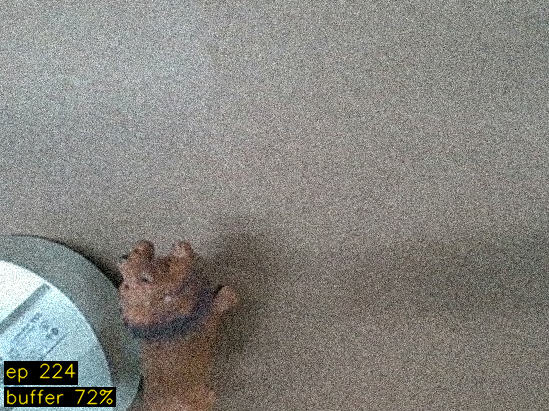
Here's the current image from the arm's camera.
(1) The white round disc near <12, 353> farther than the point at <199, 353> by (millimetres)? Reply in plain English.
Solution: by 44 mm
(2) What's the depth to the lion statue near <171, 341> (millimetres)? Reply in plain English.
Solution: I'd estimate 234 mm.
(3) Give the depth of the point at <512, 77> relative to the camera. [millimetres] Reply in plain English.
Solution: Depth: 257 mm.
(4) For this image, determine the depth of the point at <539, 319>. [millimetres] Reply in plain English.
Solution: Approximately 276 mm.
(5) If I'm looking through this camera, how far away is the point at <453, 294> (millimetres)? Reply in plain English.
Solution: Depth: 280 mm.
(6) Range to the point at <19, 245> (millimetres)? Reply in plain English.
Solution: Around 294 mm.
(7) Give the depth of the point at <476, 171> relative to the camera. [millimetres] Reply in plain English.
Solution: I'd estimate 267 mm.
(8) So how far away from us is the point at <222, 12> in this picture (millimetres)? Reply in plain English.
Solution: Its depth is about 270 mm.
